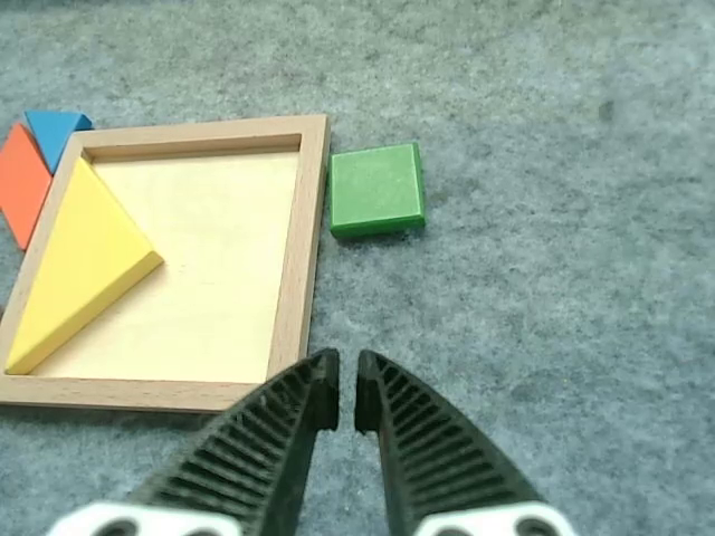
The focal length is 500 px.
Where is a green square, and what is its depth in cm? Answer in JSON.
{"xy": [378, 189], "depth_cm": 18.7}
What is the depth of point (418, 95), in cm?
21.5
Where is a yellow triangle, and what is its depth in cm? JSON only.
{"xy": [77, 261], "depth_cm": 19.5}
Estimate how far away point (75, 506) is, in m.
0.167
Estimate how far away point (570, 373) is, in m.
0.156
